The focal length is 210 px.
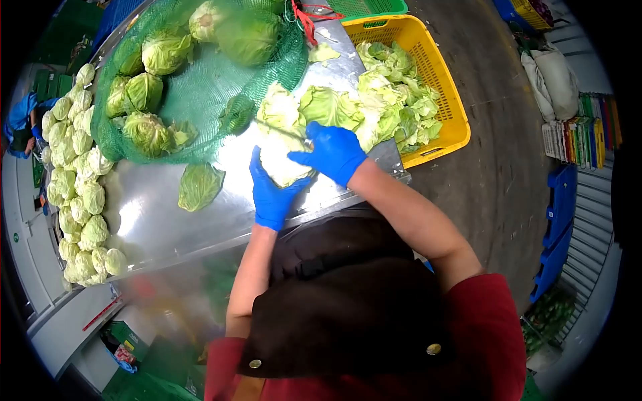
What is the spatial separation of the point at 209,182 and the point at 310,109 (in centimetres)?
30.6

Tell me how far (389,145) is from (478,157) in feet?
4.36

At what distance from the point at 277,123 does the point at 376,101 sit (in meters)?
0.22

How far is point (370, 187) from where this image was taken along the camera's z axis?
0.30 meters

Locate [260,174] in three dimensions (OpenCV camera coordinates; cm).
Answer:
(-9.9, -4.0, 37.5)

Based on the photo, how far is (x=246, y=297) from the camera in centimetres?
32.8

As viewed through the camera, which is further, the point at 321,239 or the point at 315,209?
the point at 315,209

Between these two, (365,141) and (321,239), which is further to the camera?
(365,141)

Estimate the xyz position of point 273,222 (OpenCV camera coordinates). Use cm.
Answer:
(-7.5, 5.0, 37.5)

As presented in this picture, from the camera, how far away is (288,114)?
0.41m

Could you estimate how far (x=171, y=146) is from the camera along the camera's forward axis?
45.0cm

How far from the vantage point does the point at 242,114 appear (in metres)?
0.43

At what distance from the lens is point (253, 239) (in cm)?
38.4

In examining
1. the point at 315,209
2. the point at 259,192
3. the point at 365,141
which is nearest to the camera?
the point at 259,192

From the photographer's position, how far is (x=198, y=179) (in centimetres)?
45.5

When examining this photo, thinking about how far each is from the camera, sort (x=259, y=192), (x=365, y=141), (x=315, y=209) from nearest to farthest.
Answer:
(x=259, y=192) < (x=365, y=141) < (x=315, y=209)

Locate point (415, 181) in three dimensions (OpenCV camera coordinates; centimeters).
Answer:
(68.7, -9.8, 128.0)

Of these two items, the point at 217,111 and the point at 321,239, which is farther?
the point at 217,111

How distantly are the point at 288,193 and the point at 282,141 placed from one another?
9.7 centimetres

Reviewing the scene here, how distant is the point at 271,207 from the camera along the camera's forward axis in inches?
14.73

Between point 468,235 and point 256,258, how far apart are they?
182.7 cm

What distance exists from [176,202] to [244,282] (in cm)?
35.3

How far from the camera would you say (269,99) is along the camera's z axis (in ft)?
1.31
